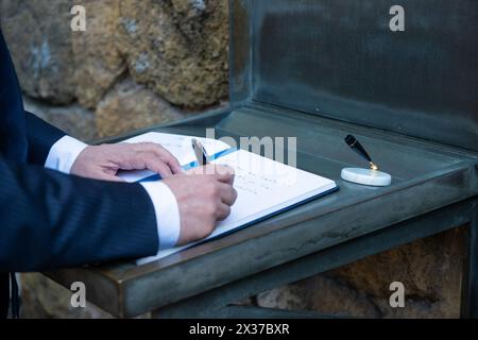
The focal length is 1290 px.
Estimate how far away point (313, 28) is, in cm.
234.4
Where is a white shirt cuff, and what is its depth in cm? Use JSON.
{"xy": [165, 213], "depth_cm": 184.5}
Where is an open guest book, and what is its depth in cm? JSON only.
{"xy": [250, 182], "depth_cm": 203.2}
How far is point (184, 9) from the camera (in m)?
2.736
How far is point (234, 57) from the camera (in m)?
2.536
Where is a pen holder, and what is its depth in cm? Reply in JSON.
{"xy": [366, 176], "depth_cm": 202.3}
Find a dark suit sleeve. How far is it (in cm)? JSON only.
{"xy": [40, 138], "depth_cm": 226.2}
